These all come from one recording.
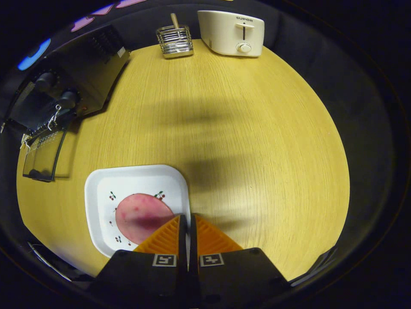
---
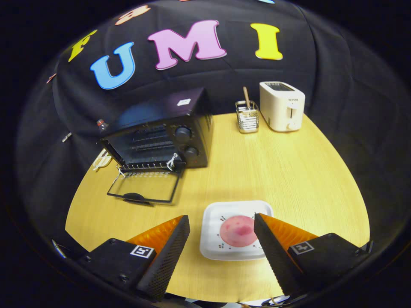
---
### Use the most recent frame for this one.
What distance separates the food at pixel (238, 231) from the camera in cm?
24.4 cm.

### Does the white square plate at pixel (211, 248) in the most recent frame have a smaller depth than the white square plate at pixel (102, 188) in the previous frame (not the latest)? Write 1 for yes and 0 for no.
0

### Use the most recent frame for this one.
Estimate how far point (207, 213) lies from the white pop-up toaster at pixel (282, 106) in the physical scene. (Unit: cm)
42.0 cm.

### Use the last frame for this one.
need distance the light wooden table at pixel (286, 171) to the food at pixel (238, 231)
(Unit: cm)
21.6 cm.

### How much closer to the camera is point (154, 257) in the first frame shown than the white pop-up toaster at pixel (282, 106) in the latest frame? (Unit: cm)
32.2 cm.

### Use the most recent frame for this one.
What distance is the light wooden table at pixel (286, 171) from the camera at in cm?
32.6 cm.

